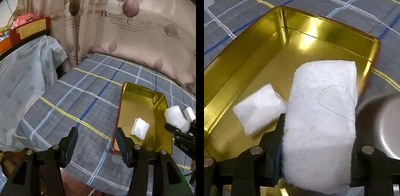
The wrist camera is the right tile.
[request] Range to the larger white sponge block at (x=323, y=122)?
[reply] ~8.6cm
[request] Tell me the width of the larger white sponge block at (x=323, y=122) in the real world.
[reply] ~3.9cm
[request] If I drew a straight line from the gold tin tray at (x=248, y=44) to the larger white sponge block at (x=323, y=122), how long would it be?
[reply] ~19.5cm
